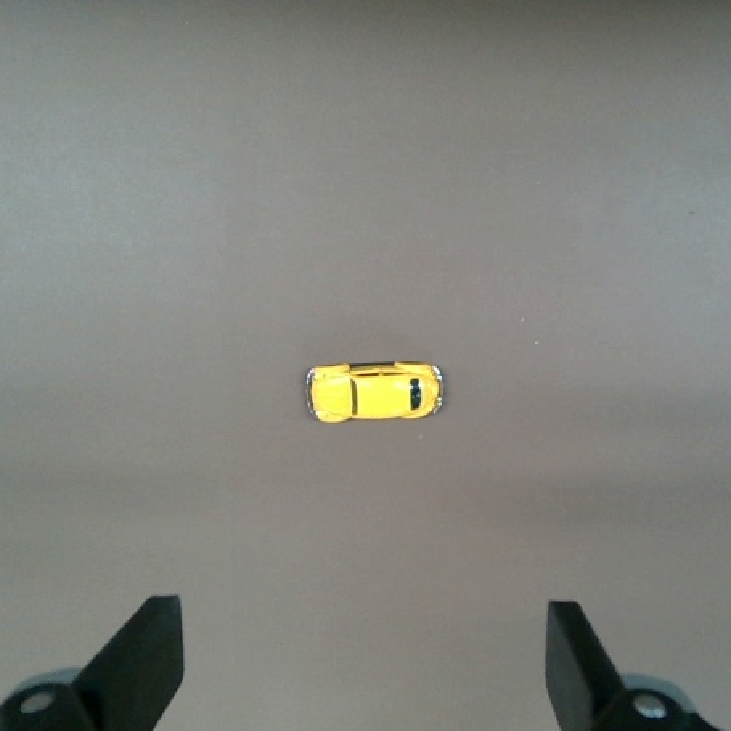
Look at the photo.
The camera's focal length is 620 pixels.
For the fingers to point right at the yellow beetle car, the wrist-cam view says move up.
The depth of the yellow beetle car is 20 in.
